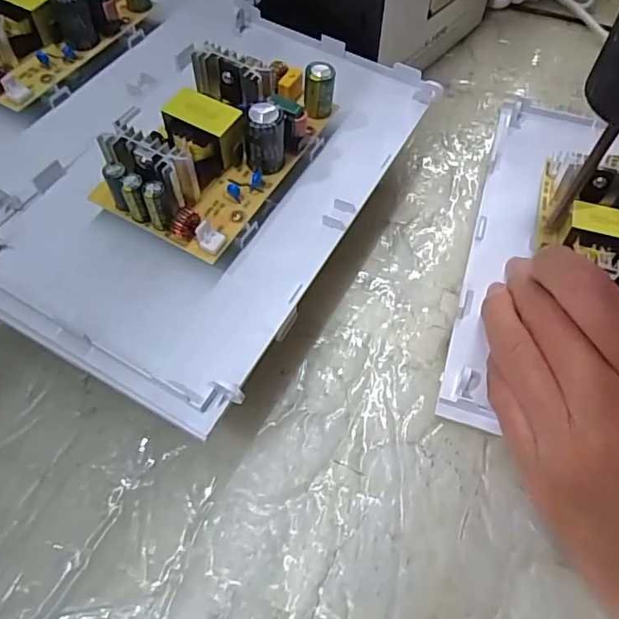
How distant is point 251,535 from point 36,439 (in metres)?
0.093

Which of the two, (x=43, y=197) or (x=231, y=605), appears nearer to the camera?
(x=231, y=605)

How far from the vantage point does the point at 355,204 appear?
23.0cm

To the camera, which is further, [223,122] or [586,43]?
[586,43]

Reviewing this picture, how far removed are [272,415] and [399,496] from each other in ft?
0.192

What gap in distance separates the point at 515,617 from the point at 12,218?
0.785 feet

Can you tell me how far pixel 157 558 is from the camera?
207 mm

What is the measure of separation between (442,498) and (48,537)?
144mm

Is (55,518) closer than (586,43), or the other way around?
(55,518)

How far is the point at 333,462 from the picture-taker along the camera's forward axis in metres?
0.222

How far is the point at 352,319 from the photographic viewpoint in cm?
25.0

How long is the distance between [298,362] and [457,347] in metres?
0.070

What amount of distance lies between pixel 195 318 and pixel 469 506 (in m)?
0.125

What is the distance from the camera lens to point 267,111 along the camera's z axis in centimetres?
20.5

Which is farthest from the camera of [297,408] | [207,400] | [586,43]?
[586,43]

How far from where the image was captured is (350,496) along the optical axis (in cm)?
21.6

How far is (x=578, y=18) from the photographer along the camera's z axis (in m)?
0.353

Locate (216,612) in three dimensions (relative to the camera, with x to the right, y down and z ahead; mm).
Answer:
(-31, 101, 198)

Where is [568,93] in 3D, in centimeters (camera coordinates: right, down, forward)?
(16.0, -13.4, 32.2)

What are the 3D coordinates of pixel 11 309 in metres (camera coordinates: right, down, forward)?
(-0.108, -0.001, 0.203)

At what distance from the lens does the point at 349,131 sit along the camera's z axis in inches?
9.98

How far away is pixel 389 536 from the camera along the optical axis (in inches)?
8.22

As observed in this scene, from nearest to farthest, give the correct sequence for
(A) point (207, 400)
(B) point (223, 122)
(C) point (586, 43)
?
(A) point (207, 400), (B) point (223, 122), (C) point (586, 43)
